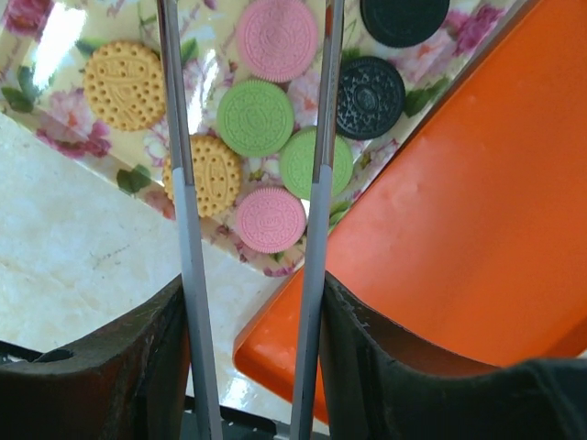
Operator: Hand placement for shoving the orange cookie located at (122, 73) toward the gripper: right or left side of it, from the camera's view?
Robot: left
Operator: From the camera's own point of view, is the orange cookie toward its right or left?
Robot: left
